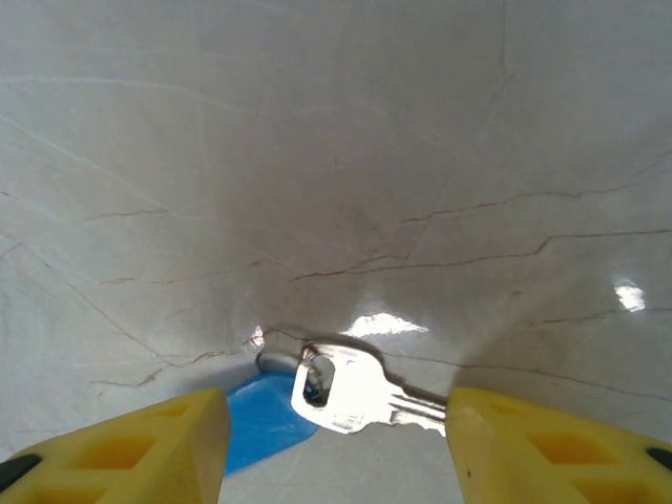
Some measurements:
Q: In terms of distance from the camera, does the key at column 352, row 394 exceed the point at column 137, row 34? (yes/no)
A: Yes.
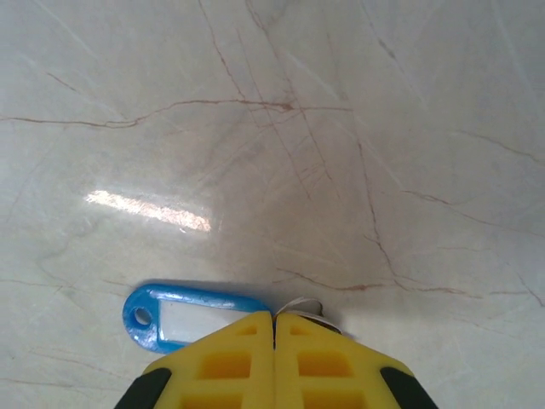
Q: In terms of distance from the camera, does the point at column 330, row 117 exceed the key at column 192, row 318? (yes/no)
A: No.
